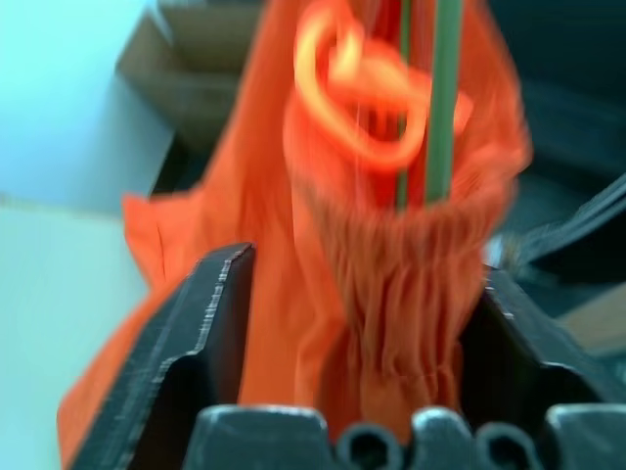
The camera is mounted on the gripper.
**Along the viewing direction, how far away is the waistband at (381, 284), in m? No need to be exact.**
The camera is 0.06 metres from the waistband at (381, 284).

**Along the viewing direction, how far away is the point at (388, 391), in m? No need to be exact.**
The camera is 0.07 metres from the point at (388, 391).

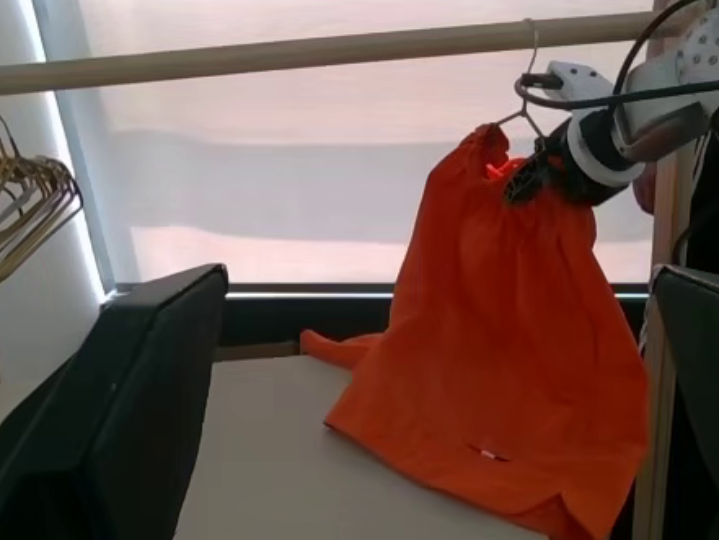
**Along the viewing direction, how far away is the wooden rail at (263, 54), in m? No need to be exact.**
The camera is 0.59 metres from the wooden rail at (263, 54).

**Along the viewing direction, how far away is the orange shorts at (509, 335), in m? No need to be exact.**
The camera is 0.57 metres from the orange shorts at (509, 335).

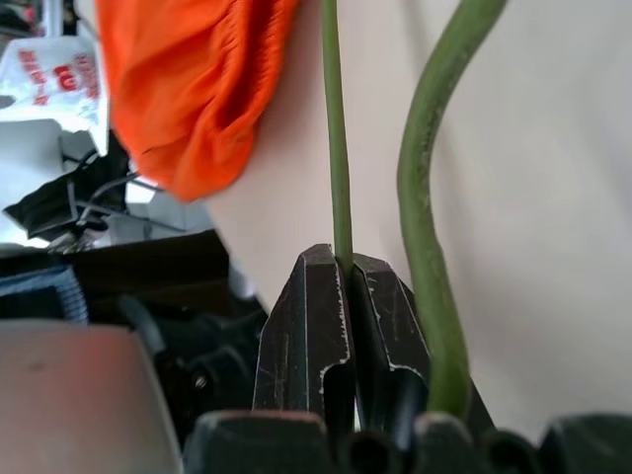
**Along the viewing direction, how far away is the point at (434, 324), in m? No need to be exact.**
The camera is 0.06 metres from the point at (434, 324).

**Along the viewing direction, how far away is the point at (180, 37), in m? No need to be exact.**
The camera is 0.17 metres from the point at (180, 37).

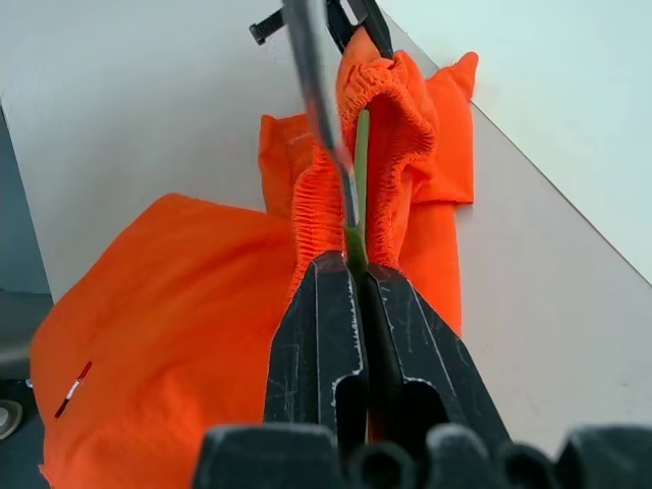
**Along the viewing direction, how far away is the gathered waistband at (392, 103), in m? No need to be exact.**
The camera is 0.12 metres from the gathered waistband at (392, 103).

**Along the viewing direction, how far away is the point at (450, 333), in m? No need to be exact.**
The camera is 0.07 metres from the point at (450, 333).

